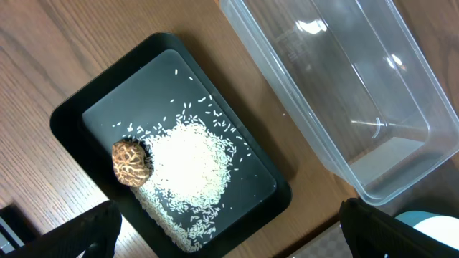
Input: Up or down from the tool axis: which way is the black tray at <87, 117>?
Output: Down.
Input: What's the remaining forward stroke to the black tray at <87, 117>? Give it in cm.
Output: 21.6 centimeters.
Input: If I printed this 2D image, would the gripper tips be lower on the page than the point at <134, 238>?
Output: No.
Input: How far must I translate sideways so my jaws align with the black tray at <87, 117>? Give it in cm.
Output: Left by 19.5 centimeters.
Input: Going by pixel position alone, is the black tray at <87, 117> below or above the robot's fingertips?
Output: Above.
